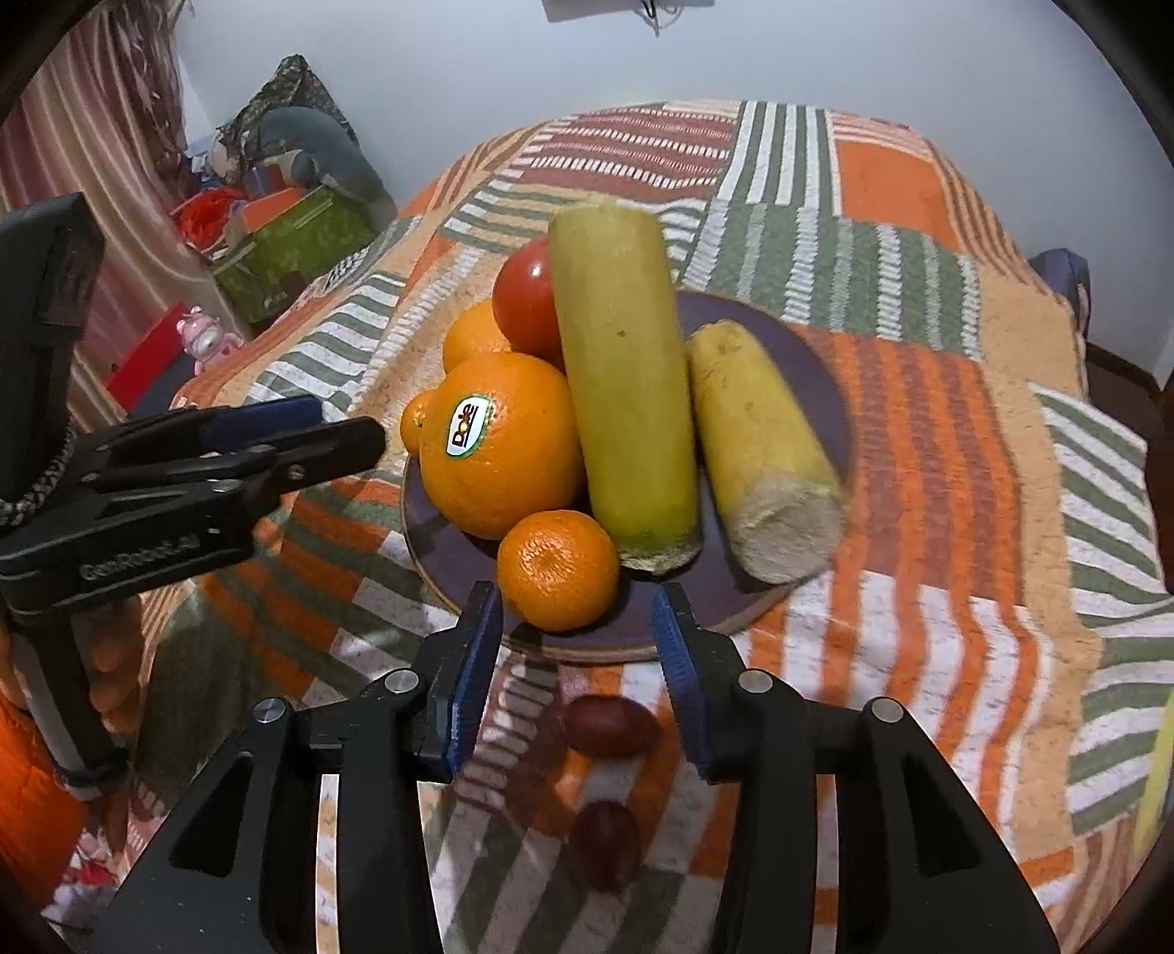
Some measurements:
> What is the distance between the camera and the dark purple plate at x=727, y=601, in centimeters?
12.8 cm
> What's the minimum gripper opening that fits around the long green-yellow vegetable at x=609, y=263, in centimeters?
3.5 cm
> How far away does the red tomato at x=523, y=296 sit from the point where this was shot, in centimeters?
15.0 cm
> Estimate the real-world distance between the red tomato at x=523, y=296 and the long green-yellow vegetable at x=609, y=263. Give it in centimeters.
4.7 cm
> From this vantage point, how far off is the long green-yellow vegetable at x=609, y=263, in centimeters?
11.2 cm
